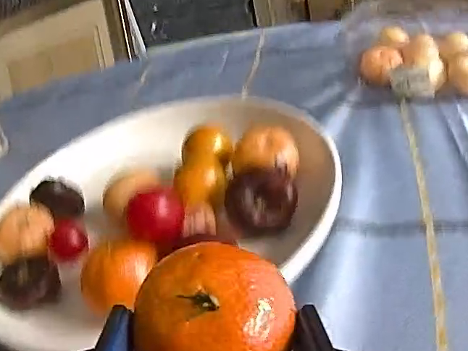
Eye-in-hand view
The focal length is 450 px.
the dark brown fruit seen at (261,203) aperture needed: 0.042 meters
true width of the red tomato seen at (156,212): 0.030 meters
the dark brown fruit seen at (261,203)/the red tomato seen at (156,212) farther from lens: The dark brown fruit
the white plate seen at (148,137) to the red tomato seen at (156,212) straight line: 0.178 meters
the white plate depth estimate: 0.383 meters
